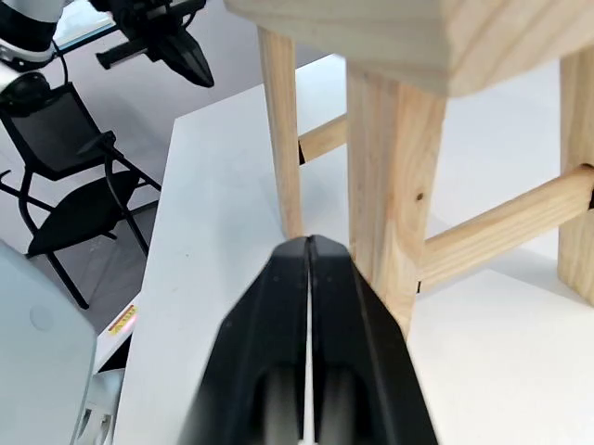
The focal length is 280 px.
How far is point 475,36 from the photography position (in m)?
0.070

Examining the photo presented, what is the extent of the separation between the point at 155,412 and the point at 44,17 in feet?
1.432

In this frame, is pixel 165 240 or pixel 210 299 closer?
pixel 210 299

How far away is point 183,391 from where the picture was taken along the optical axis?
246mm

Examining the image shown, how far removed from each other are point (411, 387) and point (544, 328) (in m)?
0.214

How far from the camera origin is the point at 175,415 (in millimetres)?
233

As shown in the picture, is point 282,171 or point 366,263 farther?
point 282,171

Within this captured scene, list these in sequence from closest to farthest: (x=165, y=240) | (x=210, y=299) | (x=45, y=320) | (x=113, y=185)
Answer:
1. (x=45, y=320)
2. (x=210, y=299)
3. (x=165, y=240)
4. (x=113, y=185)

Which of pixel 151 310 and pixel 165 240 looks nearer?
pixel 151 310

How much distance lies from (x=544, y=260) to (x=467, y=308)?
0.078m

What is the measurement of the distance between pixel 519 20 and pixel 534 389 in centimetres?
20.9

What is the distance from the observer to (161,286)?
33.7 centimetres

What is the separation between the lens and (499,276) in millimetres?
234

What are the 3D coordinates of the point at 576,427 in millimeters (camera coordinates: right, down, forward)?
(160, 113, 159)

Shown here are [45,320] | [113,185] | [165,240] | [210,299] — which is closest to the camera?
[45,320]

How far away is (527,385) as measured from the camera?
0.181 metres

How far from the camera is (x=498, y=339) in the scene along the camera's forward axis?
0.204 meters

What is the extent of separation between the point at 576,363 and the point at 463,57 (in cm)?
21.7

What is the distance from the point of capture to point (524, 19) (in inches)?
2.81

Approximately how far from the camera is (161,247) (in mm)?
389

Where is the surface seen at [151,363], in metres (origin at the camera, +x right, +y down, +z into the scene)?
(-0.145, 0.124, 0.272)

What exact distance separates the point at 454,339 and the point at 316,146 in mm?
192

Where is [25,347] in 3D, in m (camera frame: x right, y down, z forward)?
(-0.182, 0.074, 0.183)
